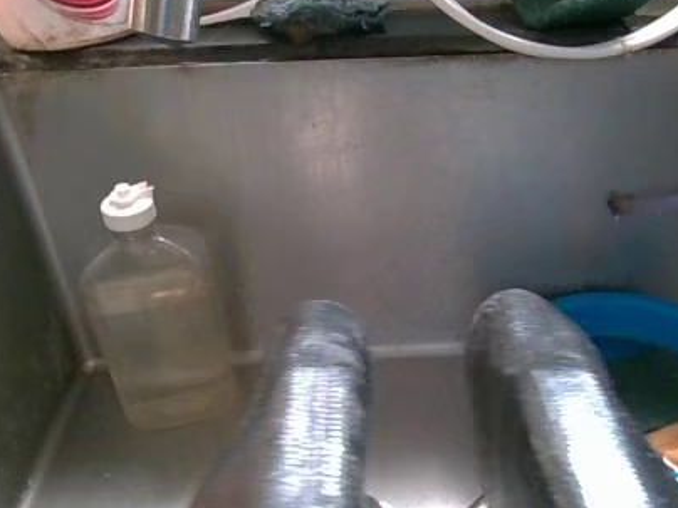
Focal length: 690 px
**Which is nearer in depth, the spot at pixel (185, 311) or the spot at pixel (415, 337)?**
The spot at pixel (185, 311)

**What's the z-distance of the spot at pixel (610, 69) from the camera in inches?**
Around 14.8 inches

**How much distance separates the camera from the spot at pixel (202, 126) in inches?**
Around 15.5 inches

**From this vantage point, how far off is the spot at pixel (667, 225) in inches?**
Around 16.6 inches

